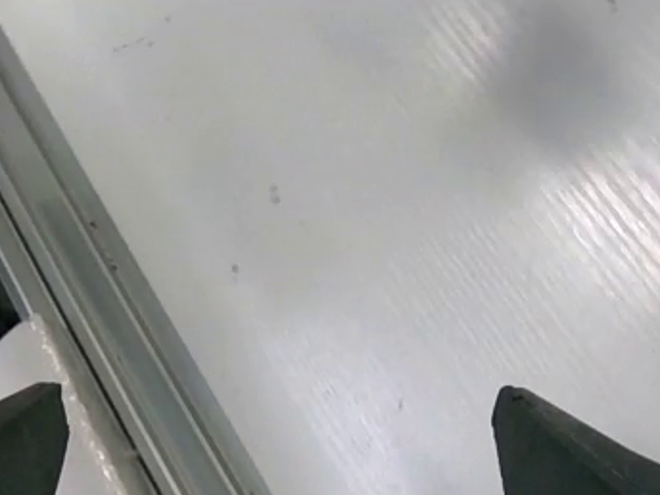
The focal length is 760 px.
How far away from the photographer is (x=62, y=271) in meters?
0.42

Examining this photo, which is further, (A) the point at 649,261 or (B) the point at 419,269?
(B) the point at 419,269

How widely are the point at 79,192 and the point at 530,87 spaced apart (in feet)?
0.80

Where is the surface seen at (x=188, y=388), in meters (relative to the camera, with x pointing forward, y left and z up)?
(0.371, 0.071, -0.071)

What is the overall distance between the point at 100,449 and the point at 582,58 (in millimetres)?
290

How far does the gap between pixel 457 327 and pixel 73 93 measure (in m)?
0.26

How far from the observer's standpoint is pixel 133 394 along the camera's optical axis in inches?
15.31

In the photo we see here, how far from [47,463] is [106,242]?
0.28 m

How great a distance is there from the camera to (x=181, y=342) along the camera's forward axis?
36.9cm

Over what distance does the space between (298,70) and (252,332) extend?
12.4 centimetres

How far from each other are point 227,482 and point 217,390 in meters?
0.04

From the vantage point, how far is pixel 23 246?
43.9 cm

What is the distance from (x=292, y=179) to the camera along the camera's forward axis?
1.155 feet

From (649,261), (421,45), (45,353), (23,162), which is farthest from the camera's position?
(23,162)

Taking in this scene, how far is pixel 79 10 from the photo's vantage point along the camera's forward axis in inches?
16.86

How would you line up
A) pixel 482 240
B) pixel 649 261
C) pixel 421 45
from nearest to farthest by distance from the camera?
1. pixel 649 261
2. pixel 482 240
3. pixel 421 45

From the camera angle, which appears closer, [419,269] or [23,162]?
[419,269]

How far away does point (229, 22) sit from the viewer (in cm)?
37.9

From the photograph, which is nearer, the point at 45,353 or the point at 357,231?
the point at 357,231

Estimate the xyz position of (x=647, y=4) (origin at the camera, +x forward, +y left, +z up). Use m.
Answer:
(0.292, -0.119, 0.090)

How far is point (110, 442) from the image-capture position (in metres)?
0.38

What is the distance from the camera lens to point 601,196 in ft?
0.95

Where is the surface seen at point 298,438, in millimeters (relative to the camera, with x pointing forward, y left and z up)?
(334, 14, -86)
